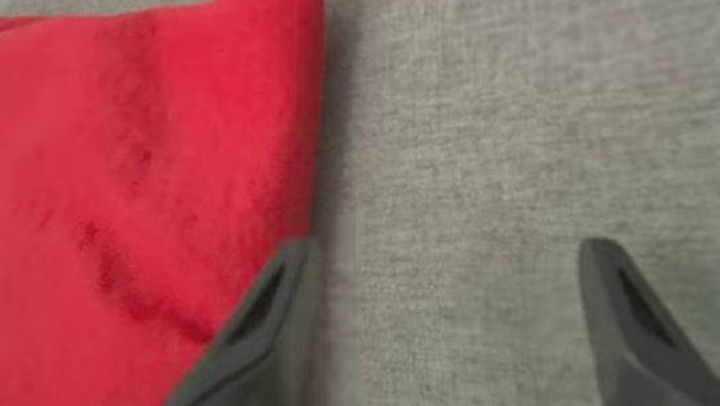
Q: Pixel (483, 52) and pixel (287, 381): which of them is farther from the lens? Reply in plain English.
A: Pixel (483, 52) is the more distant one.
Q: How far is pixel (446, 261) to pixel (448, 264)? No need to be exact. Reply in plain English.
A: I get 1 mm.
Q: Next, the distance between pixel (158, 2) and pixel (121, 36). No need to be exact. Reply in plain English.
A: Around 45 mm, point to point.
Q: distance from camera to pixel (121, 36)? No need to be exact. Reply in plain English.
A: I'd say 180 mm.
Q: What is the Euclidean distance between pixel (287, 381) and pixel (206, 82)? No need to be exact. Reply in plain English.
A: They're about 96 mm apart.
